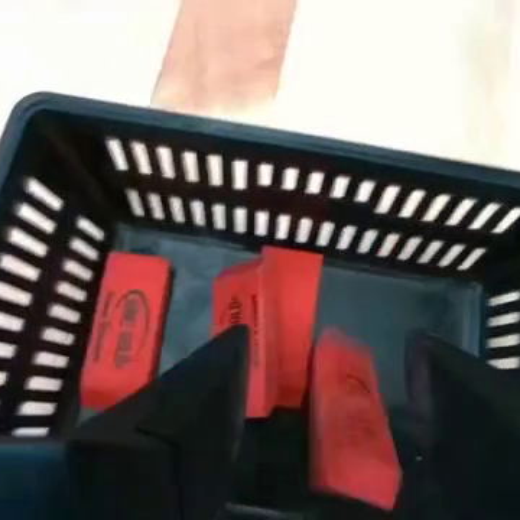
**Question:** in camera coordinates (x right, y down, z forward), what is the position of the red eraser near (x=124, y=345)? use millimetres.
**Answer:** (-49, 25, 146)

